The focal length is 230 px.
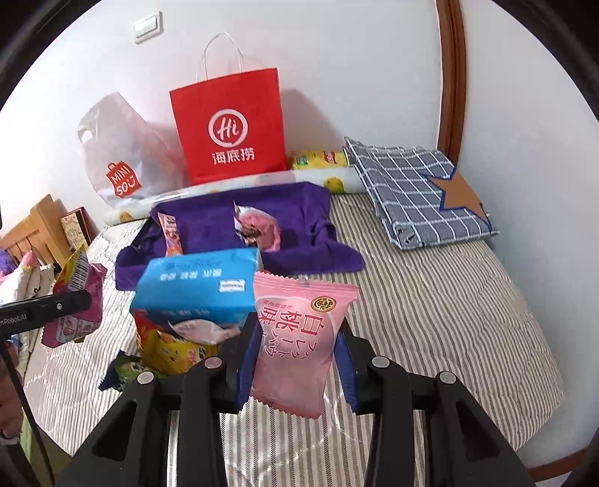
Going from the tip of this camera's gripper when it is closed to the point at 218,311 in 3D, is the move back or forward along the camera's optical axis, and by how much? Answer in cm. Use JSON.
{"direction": "forward", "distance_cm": 8.4}

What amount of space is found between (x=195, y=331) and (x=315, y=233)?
7.96 inches

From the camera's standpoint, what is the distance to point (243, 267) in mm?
242

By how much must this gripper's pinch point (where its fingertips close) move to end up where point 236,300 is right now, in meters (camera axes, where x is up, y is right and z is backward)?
(-0.002, -0.058, -0.084)

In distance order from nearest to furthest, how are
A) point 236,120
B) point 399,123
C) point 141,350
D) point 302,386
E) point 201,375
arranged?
point 201,375 → point 302,386 → point 141,350 → point 236,120 → point 399,123

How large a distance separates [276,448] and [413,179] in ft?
1.66

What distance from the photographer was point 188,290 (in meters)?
0.22

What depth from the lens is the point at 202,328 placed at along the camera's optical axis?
0.20 metres

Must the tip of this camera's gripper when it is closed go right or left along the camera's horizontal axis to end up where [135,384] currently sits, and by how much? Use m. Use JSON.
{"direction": "left", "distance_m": 0.058}

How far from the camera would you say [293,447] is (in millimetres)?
156

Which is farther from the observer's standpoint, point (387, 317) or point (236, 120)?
point (236, 120)

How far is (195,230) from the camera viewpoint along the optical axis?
400 millimetres

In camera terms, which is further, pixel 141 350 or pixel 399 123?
pixel 399 123

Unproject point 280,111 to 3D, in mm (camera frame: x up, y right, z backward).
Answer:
(290, -31, -382)

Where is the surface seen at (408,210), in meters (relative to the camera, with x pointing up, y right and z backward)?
(0.085, 0.191, -0.351)

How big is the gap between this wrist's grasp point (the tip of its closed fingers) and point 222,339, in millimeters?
111

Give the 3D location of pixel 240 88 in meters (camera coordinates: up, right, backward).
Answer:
(0.330, -0.106, -0.344)

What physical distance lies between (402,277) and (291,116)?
18.31 inches

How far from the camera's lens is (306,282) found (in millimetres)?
114

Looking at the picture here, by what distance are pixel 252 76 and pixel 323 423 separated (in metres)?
0.53

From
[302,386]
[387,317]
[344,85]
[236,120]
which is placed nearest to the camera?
[302,386]

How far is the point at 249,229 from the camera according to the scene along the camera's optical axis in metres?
0.29

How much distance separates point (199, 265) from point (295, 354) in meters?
0.19

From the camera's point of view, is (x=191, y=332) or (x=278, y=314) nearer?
(x=278, y=314)

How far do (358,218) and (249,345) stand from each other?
1.186 ft

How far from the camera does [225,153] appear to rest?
44.4cm

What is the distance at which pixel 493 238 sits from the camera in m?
0.37
